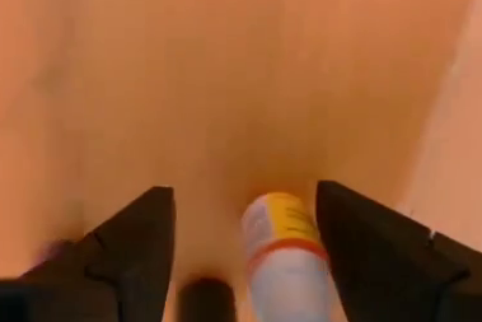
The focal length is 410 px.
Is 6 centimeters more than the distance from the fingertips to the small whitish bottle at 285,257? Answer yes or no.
Yes
